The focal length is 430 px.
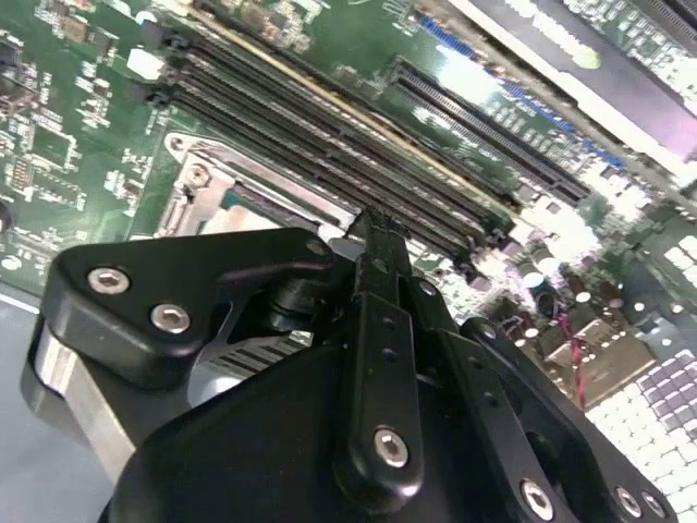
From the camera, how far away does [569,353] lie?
20.5cm

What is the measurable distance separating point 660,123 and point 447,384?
0.073 meters

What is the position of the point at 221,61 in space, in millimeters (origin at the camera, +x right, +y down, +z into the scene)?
(-44, -69, 150)

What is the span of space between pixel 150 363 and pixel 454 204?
14.1 centimetres

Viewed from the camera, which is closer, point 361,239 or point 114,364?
point 114,364

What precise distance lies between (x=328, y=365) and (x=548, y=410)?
0.172ft

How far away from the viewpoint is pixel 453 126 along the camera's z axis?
6.29 inches

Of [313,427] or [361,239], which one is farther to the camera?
[361,239]

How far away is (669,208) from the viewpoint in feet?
0.581

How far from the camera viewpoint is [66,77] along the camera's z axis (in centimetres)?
15.9

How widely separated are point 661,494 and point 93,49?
0.207 m

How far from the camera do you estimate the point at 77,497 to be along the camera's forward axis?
0.910 feet

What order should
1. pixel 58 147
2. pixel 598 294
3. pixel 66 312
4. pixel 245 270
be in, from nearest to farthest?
pixel 66 312 → pixel 245 270 → pixel 58 147 → pixel 598 294

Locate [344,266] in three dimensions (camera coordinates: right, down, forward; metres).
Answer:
(0.000, 0.002, 0.120)

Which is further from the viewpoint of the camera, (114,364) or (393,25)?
(393,25)

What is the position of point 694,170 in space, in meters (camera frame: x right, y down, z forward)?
(0.088, -0.023, 0.108)

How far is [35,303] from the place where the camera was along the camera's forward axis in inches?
8.67

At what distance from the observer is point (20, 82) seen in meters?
0.161

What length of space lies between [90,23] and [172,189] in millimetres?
64

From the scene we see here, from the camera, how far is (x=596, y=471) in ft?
0.267

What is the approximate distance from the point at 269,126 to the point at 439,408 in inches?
4.80

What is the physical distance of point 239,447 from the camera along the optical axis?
0.195ft

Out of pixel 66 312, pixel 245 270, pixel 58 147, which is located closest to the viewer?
pixel 66 312
